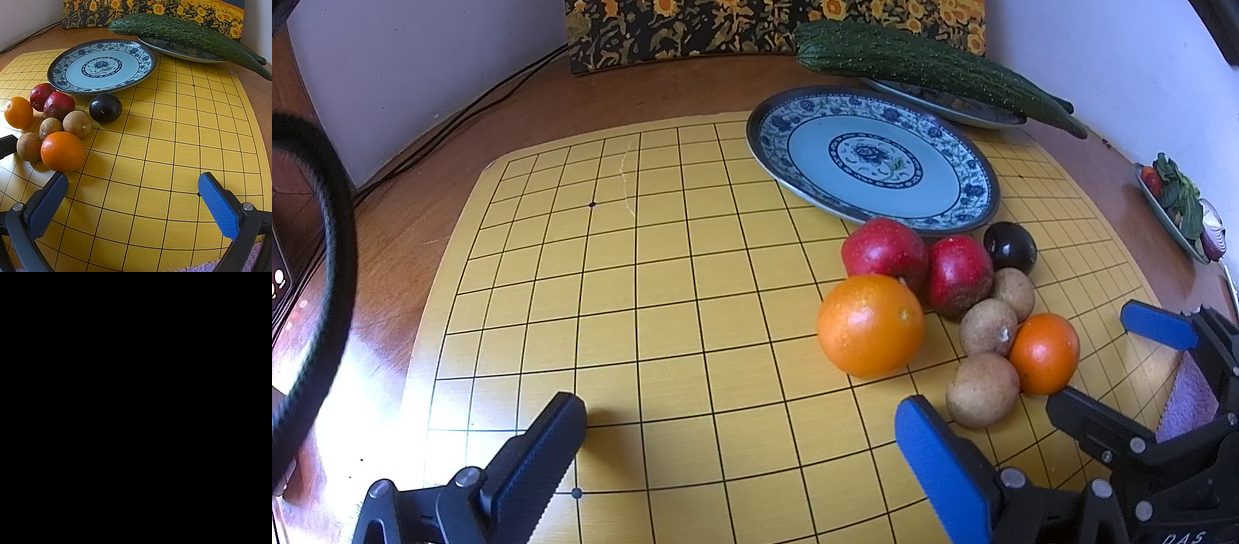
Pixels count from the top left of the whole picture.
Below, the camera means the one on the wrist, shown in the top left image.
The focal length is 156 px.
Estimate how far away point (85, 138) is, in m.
0.137
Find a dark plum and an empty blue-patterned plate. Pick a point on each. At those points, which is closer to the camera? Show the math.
Dark plum: at (105, 108), depth ≈ 13.0 cm
Empty blue-patterned plate: at (101, 67), depth ≈ 20.0 cm
Depths: 13.0 < 20.0
Answer: dark plum
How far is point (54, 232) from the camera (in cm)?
8.6
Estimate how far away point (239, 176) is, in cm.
11.3
